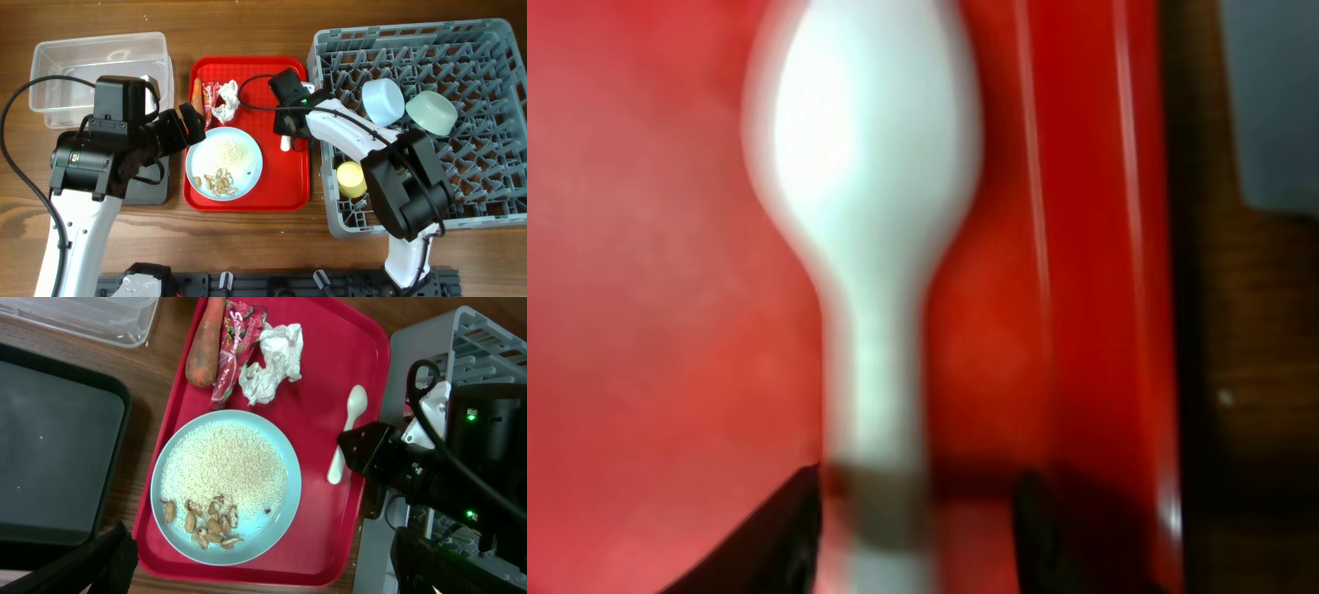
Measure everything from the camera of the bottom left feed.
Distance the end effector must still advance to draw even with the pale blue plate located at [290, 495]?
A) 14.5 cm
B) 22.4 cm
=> B) 22.4 cm
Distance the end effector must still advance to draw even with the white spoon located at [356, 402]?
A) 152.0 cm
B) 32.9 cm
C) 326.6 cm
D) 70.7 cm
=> B) 32.9 cm
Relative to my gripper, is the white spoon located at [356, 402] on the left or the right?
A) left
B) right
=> B) right
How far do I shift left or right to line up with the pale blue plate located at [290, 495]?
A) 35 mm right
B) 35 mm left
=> A) 35 mm right
